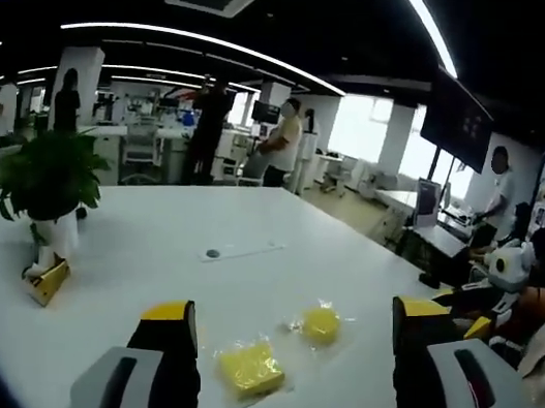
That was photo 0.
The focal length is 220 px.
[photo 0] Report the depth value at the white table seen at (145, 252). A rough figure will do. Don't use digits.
Fifty-three centimetres
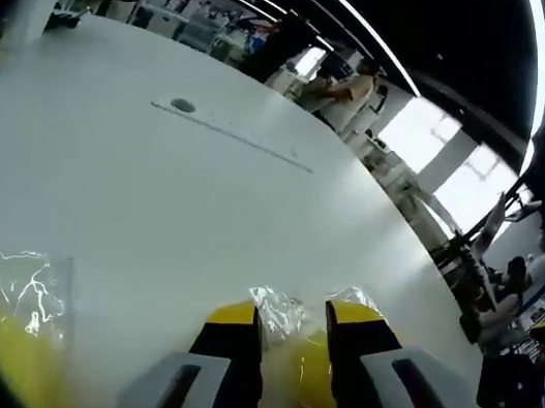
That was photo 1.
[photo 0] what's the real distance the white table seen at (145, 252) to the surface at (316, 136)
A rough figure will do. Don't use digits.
Three hundred seventy-one centimetres
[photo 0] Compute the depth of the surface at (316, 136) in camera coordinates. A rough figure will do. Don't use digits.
Three hundred seventy-nine centimetres
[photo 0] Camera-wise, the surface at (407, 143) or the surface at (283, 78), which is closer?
The surface at (407, 143)
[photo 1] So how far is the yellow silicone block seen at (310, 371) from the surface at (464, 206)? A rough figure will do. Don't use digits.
Four hundred eighty-five centimetres
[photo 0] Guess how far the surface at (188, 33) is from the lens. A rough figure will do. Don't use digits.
Two hundred eighty-two centimetres
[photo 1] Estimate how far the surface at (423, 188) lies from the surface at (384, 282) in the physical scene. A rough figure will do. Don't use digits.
Four hundred eighty-five centimetres
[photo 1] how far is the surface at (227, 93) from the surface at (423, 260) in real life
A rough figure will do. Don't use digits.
Sixty-four centimetres
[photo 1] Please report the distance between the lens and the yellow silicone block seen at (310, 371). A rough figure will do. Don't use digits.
Twelve centimetres
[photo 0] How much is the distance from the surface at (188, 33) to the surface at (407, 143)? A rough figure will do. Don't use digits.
Five hundred eighteen centimetres
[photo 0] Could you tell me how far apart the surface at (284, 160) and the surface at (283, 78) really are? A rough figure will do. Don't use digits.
Four hundred fifty-eight centimetres
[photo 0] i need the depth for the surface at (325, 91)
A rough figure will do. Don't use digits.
Five hundred seventy-eight centimetres
